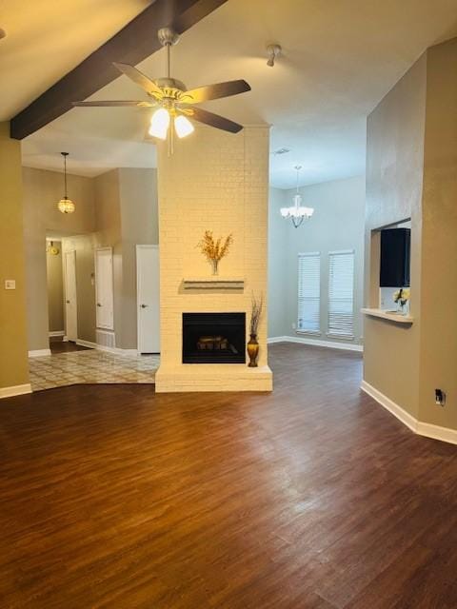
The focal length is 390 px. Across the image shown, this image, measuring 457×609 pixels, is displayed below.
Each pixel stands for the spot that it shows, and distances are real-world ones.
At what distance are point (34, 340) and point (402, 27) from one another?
7.36 meters

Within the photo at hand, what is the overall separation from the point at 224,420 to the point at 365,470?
1523 millimetres

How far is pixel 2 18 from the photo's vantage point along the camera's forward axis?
9.03 feet

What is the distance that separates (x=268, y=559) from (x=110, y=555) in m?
0.83

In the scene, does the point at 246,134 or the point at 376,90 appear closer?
the point at 376,90

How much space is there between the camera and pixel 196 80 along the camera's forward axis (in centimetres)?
407

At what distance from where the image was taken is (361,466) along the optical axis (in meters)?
3.04

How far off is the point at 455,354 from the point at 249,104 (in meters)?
3.54

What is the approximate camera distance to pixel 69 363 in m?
6.93

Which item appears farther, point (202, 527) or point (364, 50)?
point (364, 50)

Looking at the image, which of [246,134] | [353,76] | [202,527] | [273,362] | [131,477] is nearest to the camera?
[202,527]

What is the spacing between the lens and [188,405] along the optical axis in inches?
178

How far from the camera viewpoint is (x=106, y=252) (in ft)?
25.9

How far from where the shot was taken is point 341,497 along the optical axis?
2.61 metres

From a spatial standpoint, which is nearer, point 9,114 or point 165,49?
point 165,49

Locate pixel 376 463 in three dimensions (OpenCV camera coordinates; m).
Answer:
(1.17, 1.26, 3.08)

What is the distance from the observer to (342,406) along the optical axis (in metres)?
4.48

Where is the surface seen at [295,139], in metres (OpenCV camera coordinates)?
(1.01, -2.48, 5.86)

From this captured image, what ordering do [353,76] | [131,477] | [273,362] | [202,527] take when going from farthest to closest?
[273,362] > [353,76] > [131,477] > [202,527]

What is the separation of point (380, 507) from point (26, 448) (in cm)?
288

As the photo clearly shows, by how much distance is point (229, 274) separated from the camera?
5.43 m

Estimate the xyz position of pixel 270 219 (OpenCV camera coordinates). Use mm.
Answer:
(961, -1933, 8836)

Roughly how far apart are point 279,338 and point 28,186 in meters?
6.08
